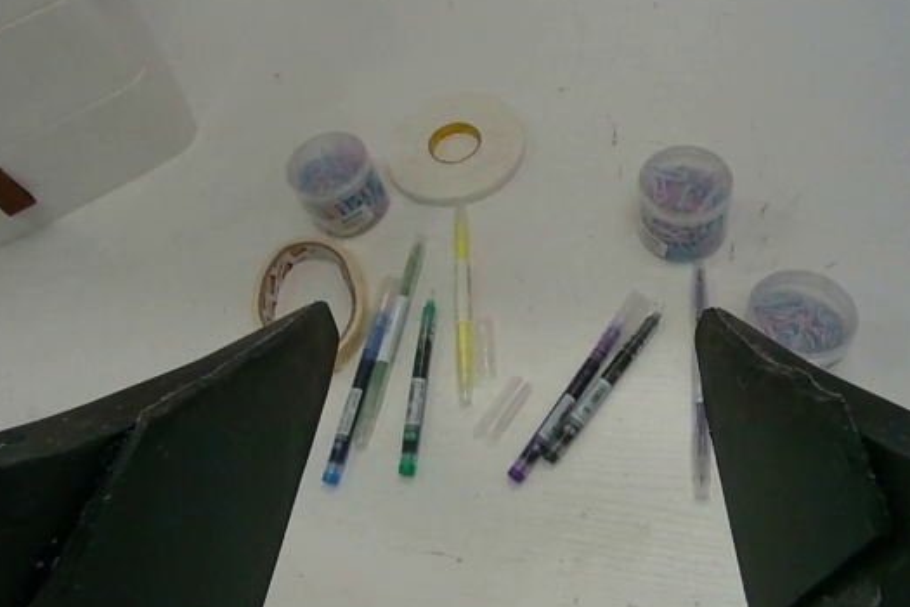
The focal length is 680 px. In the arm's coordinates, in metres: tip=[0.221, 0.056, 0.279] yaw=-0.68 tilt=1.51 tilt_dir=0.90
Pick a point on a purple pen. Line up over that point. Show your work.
Purple pen: at (637, 306)
Spot straight below the gripper: (595, 562)
Offset right in the picture ≈ 0.033 m
Offset up in the picture ≈ 0.154 m
Picture right, in the arm's axes = (cos(yaw), sin(yaw)) = (cos(-0.68), sin(-0.68)) = (0.778, -0.629)
Picture up, in the arm's axes = (-sin(yaw), cos(yaw)) = (0.629, 0.778)
Move = offset right × picture right + offset up × picture up = 0.033 × (0.778, -0.629) + 0.154 × (0.629, 0.778) = (0.123, 0.099) m
Goal = tip + move = (0.221, 0.056) + (0.123, 0.099) = (0.344, 0.155) m
Length of the move = √(0.123² + 0.099²) = 0.158 m
Lined up before the move (within 0.02 m)? 0.158 ≥ 0.02, so no
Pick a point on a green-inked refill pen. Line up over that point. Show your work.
Green-inked refill pen: at (416, 398)
Spot straight below the gripper: (595, 562)
Offset right in the picture ≈ -0.107 m
Offset up in the picture ≈ 0.095 m
Picture right, in the arm's axes = (cos(yaw), sin(yaw)) = (cos(-0.68), sin(-0.68)) = (0.778, -0.629)
Picture up, in the arm's axes = (-sin(yaw), cos(yaw)) = (0.629, 0.778)
Move = offset right × picture right + offset up × picture up = -0.107 × (0.778, -0.629) + 0.095 × (0.629, 0.778) = (-0.023, 0.141) m
Goal = tip + move = (0.221, 0.056) + (-0.023, 0.141) = (0.198, 0.197) m
Length of the move = √((-0.023)² + 0.141²) = 0.143 m
Lined up before the move (within 0.02 m)? 0.143 ≥ 0.02, so no
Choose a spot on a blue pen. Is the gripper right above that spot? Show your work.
Blue pen: at (340, 450)
Spot straight below the gripper: (595, 562)
Offset right in the picture ≈ -0.151 m
Offset up in the picture ≈ 0.062 m
Picture right, in the arm's axes = (cos(yaw), sin(yaw)) = (cos(-0.68), sin(-0.68)) = (0.778, -0.629)
Picture up, in the arm's axes = (-sin(yaw), cos(yaw)) = (0.629, 0.778)
Move = offset right × picture right + offset up × picture up = -0.151 × (0.778, -0.629) + 0.062 × (0.629, 0.778) = (-0.078, 0.143) m
Goal = tip + move = (0.221, 0.056) + (-0.078, 0.143) = (0.143, 0.199) m
Length of the move = √((-0.078)² + 0.143²) = 0.163 m
Lined up (within 0.02 m)? 0.163 ≥ 0.02, so no
